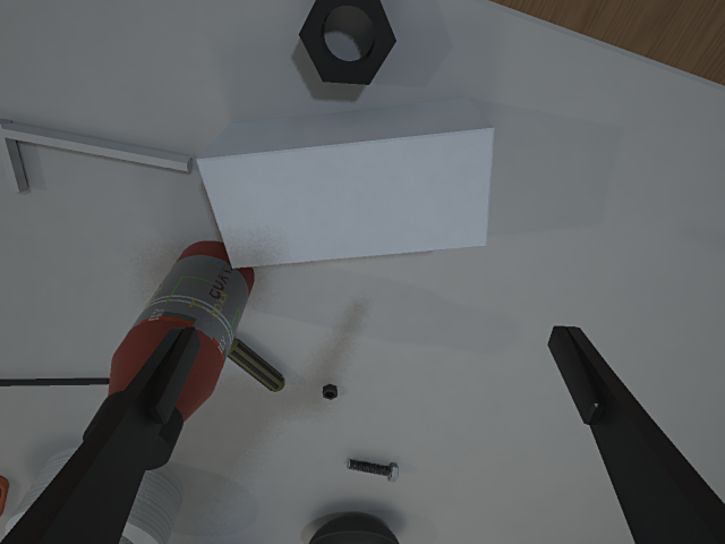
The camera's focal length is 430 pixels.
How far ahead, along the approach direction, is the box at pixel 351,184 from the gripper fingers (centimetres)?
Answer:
Around 8.2cm forward.
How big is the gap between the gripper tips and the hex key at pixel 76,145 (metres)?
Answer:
I estimate 0.182m.
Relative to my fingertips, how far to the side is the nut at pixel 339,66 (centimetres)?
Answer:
1.3cm left to line up with the nut at pixel 339,66.
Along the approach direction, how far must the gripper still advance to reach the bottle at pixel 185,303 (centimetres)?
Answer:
7.5cm from the fingertips.
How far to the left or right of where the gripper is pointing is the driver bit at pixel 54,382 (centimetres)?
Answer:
Something like 21.3cm left.
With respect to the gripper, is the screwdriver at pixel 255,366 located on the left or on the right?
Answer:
The answer is left.
